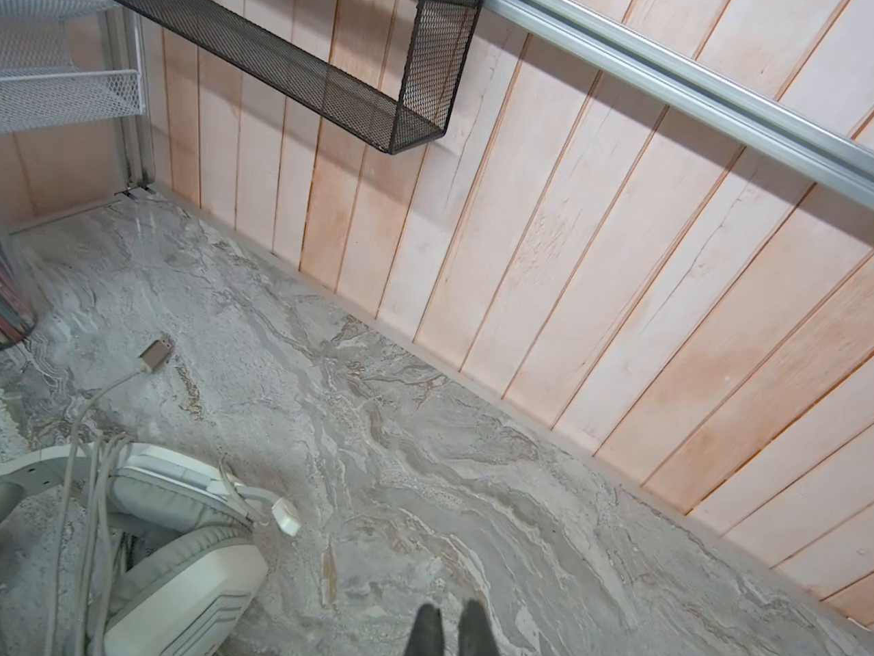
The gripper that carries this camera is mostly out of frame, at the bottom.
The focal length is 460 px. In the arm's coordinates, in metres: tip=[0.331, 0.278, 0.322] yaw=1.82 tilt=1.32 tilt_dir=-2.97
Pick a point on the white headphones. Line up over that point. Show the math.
White headphones: at (180, 599)
Spot straight below the gripper: below the picture
Error right in the picture: about -0.095 m
Error up in the picture: about 0.078 m
Picture right, in the arm's axes = (cos(yaw), sin(yaw)) = (cos(1.82), sin(1.82)) = (-0.247, 0.969)
Picture up, in the arm's axes = (-sin(yaw), cos(yaw)) = (-0.969, -0.247)
Move = error right * picture right + error up * picture up = -0.095 * (-0.247, 0.969) + 0.078 * (-0.969, -0.247) = (-0.052, -0.111) m
Goal = tip + move = (0.331, 0.278) + (-0.052, -0.111) = (0.279, 0.167) m
Distance to move = sqrt((-0.052)^2 + (-0.111)^2) = 0.123 m
Lined up already (within 0.02 m)? 0.123 >= 0.02, so no
